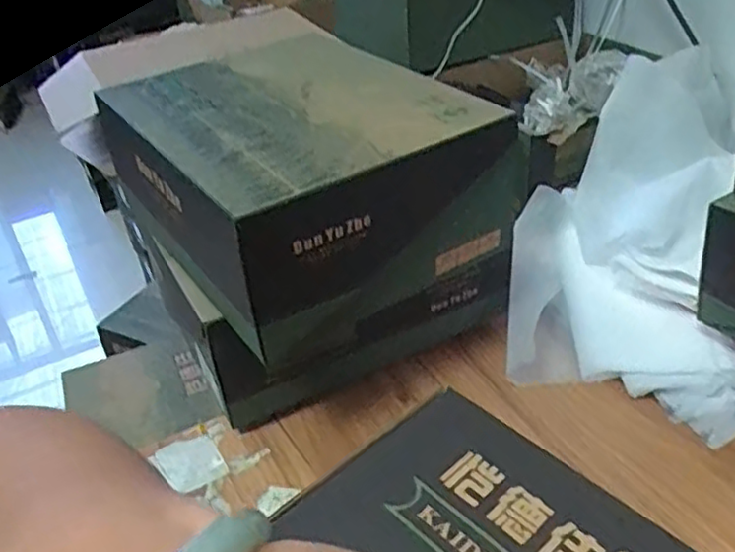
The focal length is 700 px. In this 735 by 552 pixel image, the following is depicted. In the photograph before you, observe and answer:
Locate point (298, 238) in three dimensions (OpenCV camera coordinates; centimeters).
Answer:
(-4.8, -2.6, 48.2)

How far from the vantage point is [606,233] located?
2.570ft

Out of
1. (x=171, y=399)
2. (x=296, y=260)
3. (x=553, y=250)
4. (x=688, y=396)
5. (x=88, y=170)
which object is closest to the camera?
(x=296, y=260)

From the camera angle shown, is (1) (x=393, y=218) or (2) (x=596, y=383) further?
(2) (x=596, y=383)

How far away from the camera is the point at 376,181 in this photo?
1.704 ft

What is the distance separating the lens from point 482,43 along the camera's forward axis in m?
1.03

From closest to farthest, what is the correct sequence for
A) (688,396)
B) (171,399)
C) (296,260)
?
1. (296,260)
2. (688,396)
3. (171,399)

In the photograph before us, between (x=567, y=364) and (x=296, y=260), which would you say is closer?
(x=296, y=260)

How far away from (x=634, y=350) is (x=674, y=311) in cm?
6.3

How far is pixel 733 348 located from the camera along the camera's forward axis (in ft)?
2.26

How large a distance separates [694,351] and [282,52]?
0.53 meters

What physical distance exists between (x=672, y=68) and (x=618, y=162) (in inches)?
6.20

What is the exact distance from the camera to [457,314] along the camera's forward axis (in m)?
0.72

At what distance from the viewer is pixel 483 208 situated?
1.928ft

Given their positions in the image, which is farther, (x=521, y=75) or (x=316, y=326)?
(x=521, y=75)

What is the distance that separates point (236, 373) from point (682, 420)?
0.42 m

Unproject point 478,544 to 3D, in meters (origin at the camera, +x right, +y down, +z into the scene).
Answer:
(0.033, 0.080, 0.207)

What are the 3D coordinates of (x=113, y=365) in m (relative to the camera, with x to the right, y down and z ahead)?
(-0.400, 0.141, 1.101)

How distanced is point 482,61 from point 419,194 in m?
0.61

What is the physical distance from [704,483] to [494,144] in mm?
344

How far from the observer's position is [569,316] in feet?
2.51

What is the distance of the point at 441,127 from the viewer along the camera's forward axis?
55.0 centimetres

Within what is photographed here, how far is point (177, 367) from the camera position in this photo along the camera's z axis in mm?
1102
